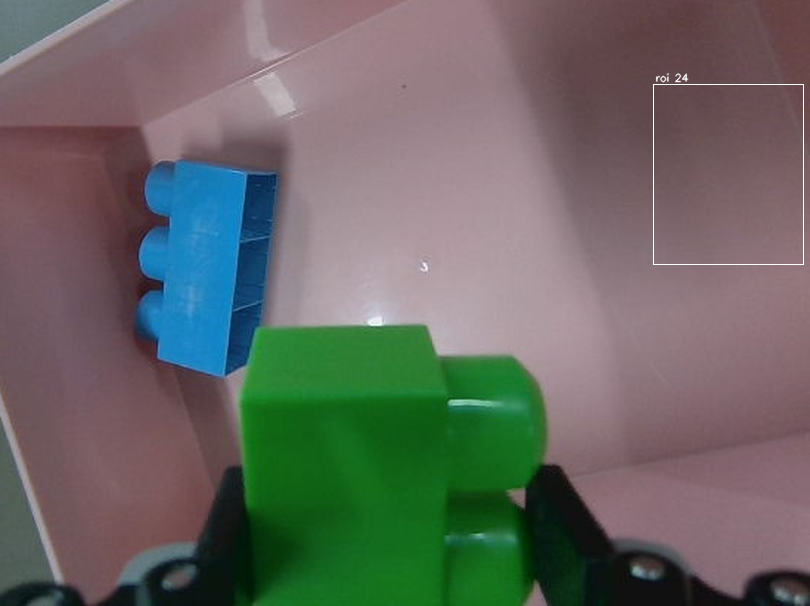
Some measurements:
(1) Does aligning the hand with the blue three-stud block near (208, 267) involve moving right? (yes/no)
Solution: no
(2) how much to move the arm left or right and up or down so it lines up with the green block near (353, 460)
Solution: Aligning the claw with the green block near (353, 460) in the end effector's frame takes 0.009 meters to the left and 0.022 meters up.
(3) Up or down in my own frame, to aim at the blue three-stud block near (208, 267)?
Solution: The gripper, to aim squarely at the blue three-stud block near (208, 267), must move in the image up.
